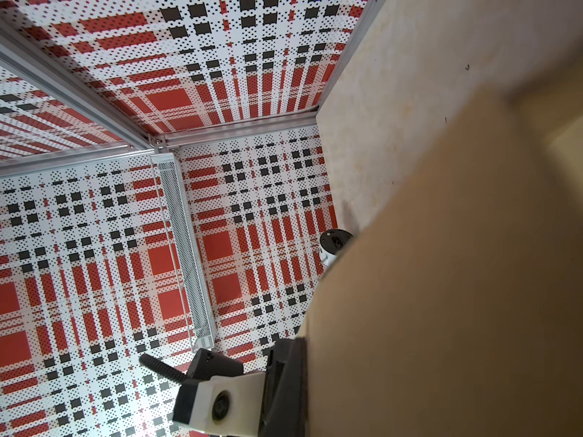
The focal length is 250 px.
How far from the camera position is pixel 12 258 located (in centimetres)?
63.6

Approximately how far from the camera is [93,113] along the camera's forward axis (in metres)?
0.432

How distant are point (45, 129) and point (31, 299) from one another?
1.334ft

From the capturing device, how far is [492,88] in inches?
7.65

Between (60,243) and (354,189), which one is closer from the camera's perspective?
(354,189)

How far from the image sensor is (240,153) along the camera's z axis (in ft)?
2.336

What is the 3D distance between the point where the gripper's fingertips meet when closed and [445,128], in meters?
0.262

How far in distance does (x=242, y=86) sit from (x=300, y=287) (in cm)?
52.0

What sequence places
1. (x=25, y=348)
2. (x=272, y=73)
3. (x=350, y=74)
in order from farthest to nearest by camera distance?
1. (x=25, y=348)
2. (x=272, y=73)
3. (x=350, y=74)

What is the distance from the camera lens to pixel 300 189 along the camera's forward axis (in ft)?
2.412

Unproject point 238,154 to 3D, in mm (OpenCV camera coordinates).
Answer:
(-149, -173, 711)

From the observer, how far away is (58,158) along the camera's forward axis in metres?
0.629

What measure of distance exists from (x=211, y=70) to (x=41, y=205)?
22.07 inches

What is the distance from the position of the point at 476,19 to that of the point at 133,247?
78.0cm

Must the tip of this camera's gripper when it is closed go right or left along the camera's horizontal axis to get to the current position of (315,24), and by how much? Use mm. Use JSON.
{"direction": "right", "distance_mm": 37}

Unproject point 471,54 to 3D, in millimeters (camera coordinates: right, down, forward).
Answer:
(160, -137, 206)

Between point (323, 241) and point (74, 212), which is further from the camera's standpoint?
point (74, 212)

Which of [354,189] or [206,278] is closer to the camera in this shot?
[354,189]

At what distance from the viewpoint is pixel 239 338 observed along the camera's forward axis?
70.8cm

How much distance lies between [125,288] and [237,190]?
1.237ft

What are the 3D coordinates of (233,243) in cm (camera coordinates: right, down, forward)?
(-16.3, 6.7, 70.8)

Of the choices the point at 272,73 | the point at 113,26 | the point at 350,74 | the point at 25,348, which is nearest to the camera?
the point at 113,26

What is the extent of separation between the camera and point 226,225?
70.5 cm

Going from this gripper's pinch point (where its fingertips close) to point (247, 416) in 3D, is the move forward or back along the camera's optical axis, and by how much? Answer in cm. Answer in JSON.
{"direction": "forward", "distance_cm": 13.7}

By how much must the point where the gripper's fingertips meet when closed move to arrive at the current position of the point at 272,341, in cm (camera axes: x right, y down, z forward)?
(-5.8, 28.4, 62.6)

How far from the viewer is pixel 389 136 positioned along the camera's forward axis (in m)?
0.354

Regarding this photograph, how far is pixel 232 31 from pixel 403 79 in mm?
269
